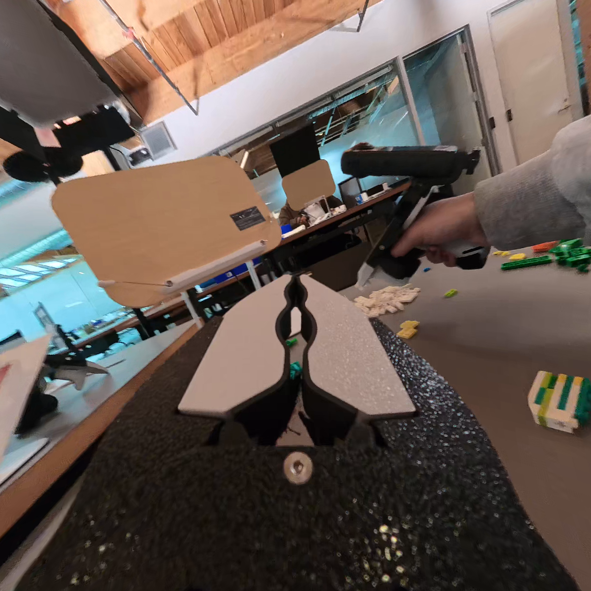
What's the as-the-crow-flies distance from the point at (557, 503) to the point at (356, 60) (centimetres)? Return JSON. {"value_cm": 464.7}
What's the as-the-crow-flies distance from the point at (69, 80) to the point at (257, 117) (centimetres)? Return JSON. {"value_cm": 362.9}
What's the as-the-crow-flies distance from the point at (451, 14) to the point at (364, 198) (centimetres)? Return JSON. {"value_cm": 344.8}
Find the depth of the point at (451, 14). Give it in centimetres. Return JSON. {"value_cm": 323.5}
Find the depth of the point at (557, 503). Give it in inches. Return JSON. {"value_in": 4.5}
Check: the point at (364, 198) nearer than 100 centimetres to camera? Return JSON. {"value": false}
